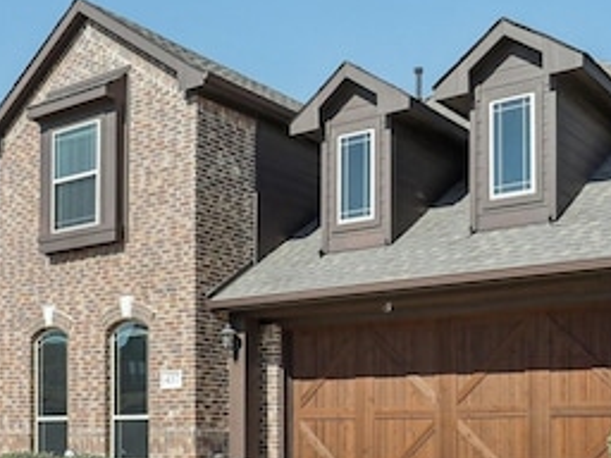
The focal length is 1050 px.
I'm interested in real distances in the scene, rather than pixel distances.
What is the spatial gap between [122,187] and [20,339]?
3429 mm

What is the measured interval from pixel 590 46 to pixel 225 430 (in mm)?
7626

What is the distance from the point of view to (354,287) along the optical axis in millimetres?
13734

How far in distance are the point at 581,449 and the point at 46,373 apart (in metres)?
9.04

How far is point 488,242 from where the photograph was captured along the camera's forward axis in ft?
45.2

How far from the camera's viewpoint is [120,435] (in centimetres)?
1609

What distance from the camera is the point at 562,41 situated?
1354 centimetres

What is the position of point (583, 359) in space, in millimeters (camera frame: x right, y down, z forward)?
(3339, 1559, 12444)

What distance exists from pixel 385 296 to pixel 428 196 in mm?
2973

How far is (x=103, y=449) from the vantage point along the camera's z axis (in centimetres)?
1609

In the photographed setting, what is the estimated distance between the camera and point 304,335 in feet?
50.0

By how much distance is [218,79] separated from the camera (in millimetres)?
15536

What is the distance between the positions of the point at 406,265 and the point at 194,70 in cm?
437

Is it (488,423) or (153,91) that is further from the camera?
(153,91)

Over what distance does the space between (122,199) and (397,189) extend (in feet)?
14.0

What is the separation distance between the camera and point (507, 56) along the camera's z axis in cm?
1411

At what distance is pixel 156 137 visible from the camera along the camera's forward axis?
16.1 metres

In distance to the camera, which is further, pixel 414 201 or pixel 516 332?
pixel 414 201

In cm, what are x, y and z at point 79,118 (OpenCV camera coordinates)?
(-364, -180, 1712)

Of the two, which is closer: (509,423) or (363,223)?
(509,423)

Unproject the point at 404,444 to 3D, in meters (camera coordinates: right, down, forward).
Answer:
(1.33, 2.88, 14.00)
